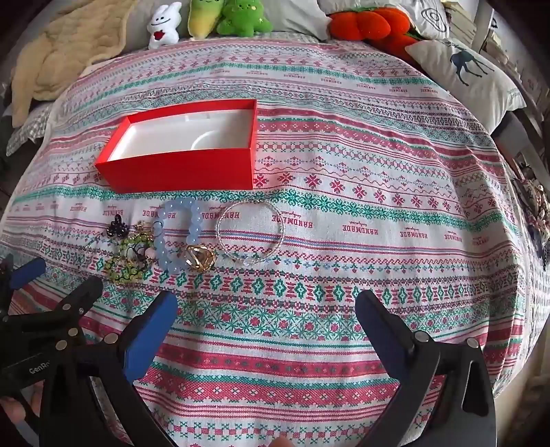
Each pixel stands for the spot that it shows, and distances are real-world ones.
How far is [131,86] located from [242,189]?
0.426 metres

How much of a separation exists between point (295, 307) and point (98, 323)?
0.191 m

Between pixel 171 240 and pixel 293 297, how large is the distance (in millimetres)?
130

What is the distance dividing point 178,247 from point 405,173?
294mm

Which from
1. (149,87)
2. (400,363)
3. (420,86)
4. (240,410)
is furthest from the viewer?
(149,87)

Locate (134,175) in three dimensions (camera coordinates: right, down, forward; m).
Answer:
(-0.146, -0.062, 0.191)

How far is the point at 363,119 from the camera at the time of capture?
275 mm

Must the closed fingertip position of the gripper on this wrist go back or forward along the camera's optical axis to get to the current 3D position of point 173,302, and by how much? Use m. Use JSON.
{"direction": "back", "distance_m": 0.030}

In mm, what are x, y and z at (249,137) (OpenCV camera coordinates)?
(-20, -97, 201)

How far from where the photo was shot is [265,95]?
28.7 cm

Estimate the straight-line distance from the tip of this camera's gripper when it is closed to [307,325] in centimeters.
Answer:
5.6

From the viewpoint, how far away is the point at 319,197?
0.214m

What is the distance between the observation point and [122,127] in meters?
0.204

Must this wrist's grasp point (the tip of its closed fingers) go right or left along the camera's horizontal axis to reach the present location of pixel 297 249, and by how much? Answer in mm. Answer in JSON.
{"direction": "right", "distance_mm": 25}

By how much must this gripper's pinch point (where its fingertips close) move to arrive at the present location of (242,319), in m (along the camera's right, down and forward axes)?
(-0.021, 0.030, 0.022)

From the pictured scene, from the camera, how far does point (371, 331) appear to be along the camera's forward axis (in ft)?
0.277

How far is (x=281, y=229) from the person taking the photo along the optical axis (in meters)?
0.197

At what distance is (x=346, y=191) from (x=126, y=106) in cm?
39.5

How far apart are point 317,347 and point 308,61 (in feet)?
1.566

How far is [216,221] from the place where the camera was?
0.202 m

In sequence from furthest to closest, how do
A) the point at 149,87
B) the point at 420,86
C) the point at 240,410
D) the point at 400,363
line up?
the point at 149,87 → the point at 420,86 → the point at 240,410 → the point at 400,363

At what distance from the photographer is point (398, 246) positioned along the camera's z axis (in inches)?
7.71

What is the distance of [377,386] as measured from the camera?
0.437 ft

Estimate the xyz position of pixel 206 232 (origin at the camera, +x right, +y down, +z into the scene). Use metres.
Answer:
(-0.060, 0.000, 0.197)

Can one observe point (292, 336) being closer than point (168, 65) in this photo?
Yes

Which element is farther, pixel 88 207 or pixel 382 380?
pixel 88 207

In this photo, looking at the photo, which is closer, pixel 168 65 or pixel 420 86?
pixel 420 86
